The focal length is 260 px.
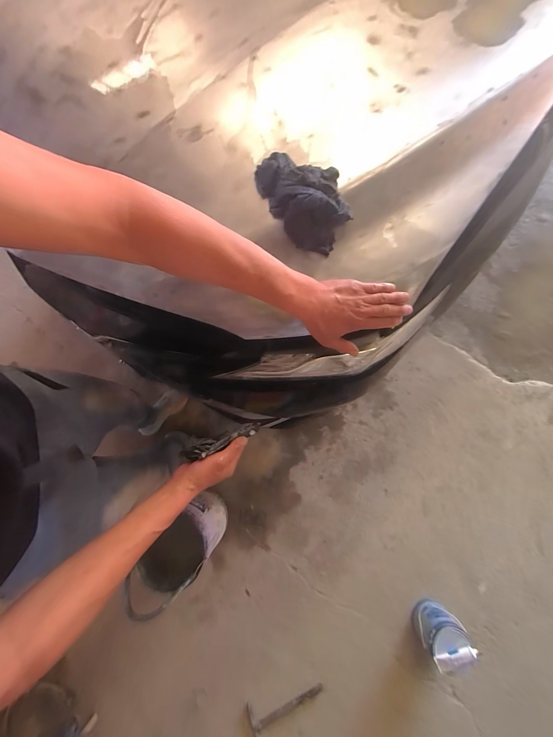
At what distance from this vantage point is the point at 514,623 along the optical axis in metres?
1.113

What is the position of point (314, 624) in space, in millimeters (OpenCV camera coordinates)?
(160, 1089, 1127)

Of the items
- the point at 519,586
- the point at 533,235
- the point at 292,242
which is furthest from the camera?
the point at 533,235

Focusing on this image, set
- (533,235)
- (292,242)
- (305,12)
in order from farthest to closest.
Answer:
(533,235) > (305,12) > (292,242)

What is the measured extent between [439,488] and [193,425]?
1242mm

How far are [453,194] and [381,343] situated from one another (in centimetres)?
30.9

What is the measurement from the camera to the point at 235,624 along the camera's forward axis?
1.277 meters

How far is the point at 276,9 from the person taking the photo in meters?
0.521

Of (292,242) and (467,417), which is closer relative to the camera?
(292,242)

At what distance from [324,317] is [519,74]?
23.44 inches

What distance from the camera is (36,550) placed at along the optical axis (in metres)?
0.487

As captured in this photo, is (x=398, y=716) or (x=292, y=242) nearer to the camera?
(x=292, y=242)

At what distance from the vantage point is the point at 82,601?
328mm

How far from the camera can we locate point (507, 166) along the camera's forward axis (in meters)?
0.481

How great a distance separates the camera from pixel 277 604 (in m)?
1.150

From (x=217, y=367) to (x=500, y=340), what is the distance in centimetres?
157.7

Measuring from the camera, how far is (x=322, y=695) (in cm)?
106.2

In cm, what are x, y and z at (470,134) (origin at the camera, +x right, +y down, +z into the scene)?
(33.8, -40.7, 46.0)

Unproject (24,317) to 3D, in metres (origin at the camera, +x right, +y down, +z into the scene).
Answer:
(-1.503, -0.306, 1.577)

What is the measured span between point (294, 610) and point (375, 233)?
145.8 centimetres

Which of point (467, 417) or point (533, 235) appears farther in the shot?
point (533, 235)

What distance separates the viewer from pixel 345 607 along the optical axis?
1.157m

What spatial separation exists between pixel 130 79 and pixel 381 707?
6.681 feet
